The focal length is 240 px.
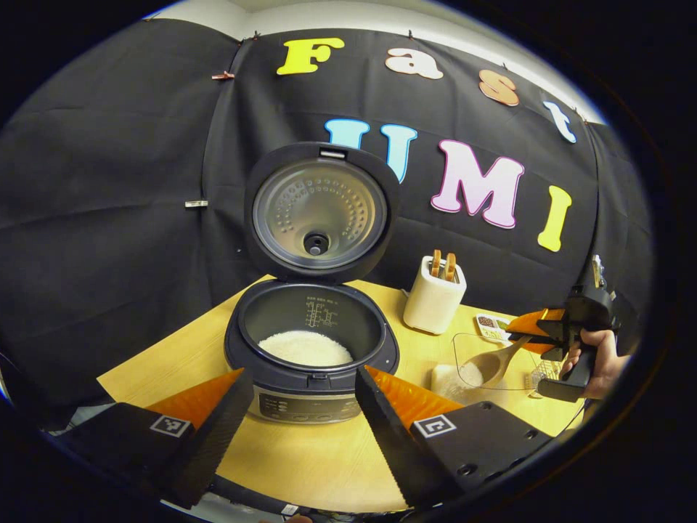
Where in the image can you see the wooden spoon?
(486, 363)

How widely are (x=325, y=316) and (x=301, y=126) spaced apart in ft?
2.608

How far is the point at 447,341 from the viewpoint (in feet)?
1.770

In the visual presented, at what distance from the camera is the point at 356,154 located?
0.276 metres

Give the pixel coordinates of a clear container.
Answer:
(457, 345)

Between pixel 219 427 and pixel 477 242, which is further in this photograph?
pixel 477 242

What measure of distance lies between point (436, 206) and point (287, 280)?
2.008ft

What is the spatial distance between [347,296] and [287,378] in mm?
208

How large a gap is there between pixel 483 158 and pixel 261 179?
784 mm

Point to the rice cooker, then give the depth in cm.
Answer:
(305, 403), 20.0 cm

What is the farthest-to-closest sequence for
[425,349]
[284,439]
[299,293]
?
[425,349] > [299,293] > [284,439]

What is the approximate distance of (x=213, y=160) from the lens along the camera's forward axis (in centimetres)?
78.4

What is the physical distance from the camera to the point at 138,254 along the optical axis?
566 mm

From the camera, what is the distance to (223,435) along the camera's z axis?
0.216 ft

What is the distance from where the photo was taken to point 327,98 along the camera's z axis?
27.24 inches

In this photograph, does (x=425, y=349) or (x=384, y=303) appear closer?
(x=425, y=349)

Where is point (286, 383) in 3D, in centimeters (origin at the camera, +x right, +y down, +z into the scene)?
(-5.7, 13.9, 19.7)

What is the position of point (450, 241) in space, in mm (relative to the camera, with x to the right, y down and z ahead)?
(372, -82, 782)

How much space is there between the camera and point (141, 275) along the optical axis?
594 mm

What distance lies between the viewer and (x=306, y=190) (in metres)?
0.322
